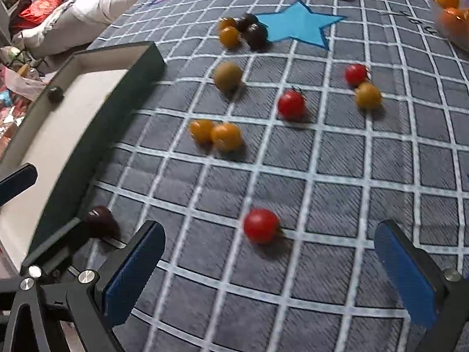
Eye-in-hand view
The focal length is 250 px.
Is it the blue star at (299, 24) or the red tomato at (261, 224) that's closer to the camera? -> The red tomato, by the look of it.
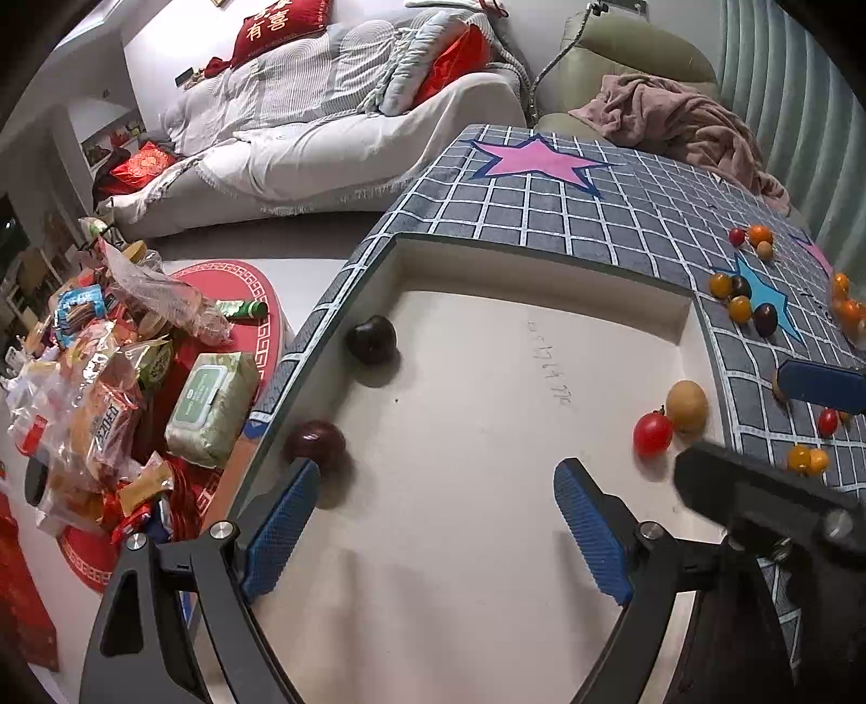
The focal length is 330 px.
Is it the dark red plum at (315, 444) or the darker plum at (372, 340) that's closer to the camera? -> The dark red plum, by the look of it.
